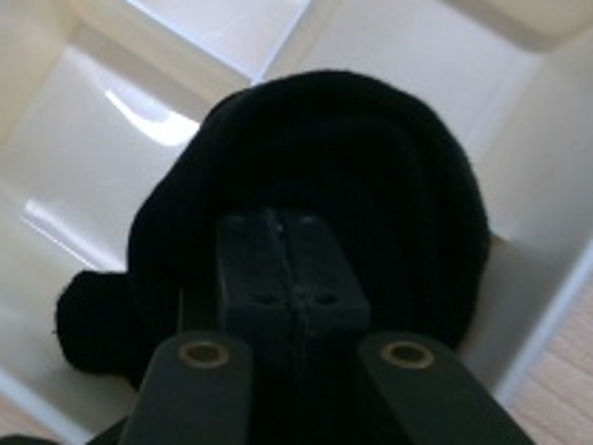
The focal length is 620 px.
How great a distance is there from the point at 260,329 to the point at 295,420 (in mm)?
13

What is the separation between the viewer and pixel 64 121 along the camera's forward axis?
0.165 m

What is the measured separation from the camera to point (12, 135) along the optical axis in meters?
0.164

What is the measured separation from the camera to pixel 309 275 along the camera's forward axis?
85 millimetres

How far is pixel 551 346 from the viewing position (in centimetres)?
17.4

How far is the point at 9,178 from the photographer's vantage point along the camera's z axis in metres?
0.163

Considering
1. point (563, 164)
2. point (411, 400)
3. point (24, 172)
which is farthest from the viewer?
point (24, 172)

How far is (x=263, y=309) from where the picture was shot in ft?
0.260

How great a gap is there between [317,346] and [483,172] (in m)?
0.104

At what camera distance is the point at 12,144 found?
16.3cm

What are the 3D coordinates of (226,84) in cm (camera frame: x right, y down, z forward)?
(-1.6, -3.1, 14.0)

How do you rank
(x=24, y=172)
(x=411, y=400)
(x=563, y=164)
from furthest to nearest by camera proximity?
(x=24, y=172)
(x=563, y=164)
(x=411, y=400)

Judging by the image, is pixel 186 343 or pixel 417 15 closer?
pixel 186 343

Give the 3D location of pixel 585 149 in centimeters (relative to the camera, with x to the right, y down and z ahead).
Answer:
(5.2, -1.3, 12.1)

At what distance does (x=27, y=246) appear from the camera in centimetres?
16.2

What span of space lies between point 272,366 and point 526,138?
0.343 feet

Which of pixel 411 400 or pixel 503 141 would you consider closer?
pixel 411 400

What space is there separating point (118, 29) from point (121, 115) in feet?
0.082

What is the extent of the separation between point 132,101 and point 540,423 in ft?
0.454

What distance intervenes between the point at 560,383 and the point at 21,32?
0.163 metres

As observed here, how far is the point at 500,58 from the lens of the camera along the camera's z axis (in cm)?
17.3

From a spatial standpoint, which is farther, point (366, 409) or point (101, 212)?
point (101, 212)

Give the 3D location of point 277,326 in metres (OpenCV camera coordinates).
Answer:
(-0.003, 0.013, 0.080)
